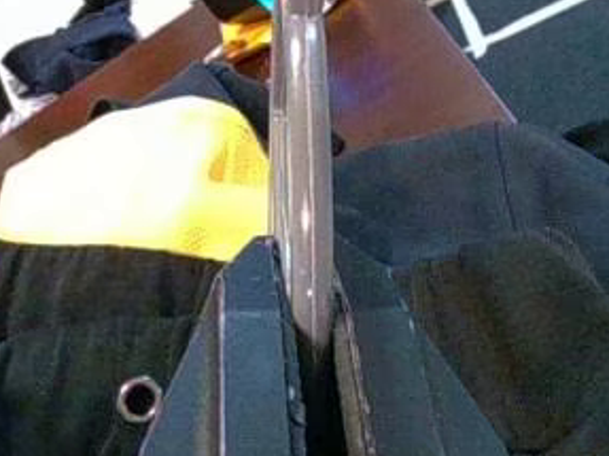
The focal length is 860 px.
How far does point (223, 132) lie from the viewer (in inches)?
11.30

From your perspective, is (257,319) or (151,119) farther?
(151,119)

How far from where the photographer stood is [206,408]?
0.078 metres

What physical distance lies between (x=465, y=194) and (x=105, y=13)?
3.055 ft

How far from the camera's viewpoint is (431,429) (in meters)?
0.076

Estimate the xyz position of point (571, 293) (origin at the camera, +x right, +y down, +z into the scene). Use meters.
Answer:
(0.068, 0.016, 0.228)

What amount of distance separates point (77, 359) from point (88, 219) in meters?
0.050

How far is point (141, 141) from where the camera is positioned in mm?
285

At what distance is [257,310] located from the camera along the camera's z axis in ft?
0.285

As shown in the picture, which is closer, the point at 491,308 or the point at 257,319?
the point at 257,319

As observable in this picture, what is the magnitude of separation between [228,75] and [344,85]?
0.309ft

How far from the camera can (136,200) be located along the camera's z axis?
0.276 metres

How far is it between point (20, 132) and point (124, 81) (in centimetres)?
14.3

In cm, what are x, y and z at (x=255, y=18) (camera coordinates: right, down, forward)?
(-3.8, -16.2, 65.0)

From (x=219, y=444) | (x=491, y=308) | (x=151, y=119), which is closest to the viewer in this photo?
(x=219, y=444)

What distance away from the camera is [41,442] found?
251 mm

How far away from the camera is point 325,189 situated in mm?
91

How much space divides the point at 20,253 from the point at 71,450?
2.99 inches

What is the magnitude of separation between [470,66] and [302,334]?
0.405m

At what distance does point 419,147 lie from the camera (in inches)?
15.62

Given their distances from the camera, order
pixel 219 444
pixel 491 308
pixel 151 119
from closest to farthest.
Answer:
pixel 219 444
pixel 491 308
pixel 151 119

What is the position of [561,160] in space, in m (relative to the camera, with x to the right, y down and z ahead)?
(0.103, -0.028, 0.355)
